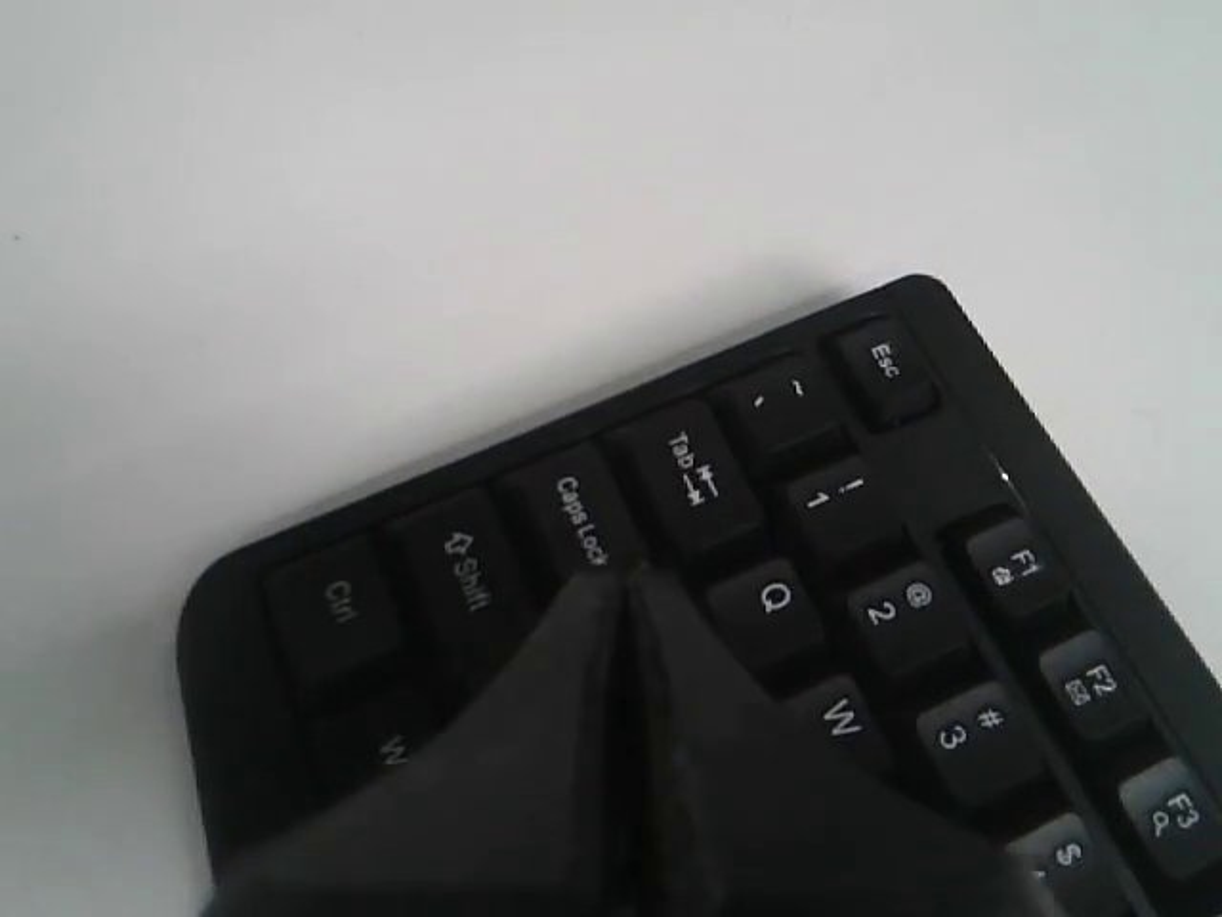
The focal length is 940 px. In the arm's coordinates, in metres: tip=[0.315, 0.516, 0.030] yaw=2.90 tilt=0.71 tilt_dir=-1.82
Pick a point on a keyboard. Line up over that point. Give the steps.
Keyboard: at (802, 461)
Where the gripper would land: (612, 703)
Error right in the picture ≈ 0.029 m
Error up in the picture ≈ 0.037 m
Picture right, in the arm's axes = (cos(yaw), sin(yaw)) = (cos(2.90), sin(2.90)) = (-0.971, 0.239)
Picture up, in the arm's axes = (-sin(yaw), cos(yaw)) = (-0.239, -0.971)
Move = error right × picture right + error up × picture up = 0.029 × (-0.971, 0.239) + 0.037 × (-0.239, -0.971) = (-0.037, -0.029) m
New position = tip + move = (0.315, 0.516) + (-0.037, -0.029) = (0.278, 0.487) m
Distance to move = √((-0.037)² + (-0.029)²) = 0.047 m
Lined up already (within 0.02 m)? 0.047 ≥ 0.02, so no
